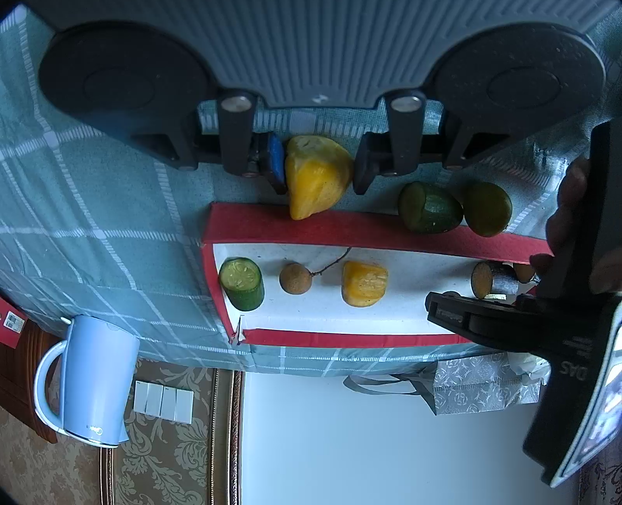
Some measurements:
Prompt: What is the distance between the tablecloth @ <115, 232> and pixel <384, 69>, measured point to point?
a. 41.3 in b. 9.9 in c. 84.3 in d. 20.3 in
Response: b

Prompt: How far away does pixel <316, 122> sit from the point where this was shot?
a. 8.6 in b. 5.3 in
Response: b

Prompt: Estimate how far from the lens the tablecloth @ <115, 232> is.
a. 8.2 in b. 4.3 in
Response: a

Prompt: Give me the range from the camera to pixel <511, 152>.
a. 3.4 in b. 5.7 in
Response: b

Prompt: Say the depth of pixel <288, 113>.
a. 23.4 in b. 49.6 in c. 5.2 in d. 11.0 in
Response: c

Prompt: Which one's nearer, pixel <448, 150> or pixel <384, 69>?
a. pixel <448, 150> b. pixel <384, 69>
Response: b

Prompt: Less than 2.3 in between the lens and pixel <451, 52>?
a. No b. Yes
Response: b

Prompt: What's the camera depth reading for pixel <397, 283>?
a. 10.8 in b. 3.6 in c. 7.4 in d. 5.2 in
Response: a

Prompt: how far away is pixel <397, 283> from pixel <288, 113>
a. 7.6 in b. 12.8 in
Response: a

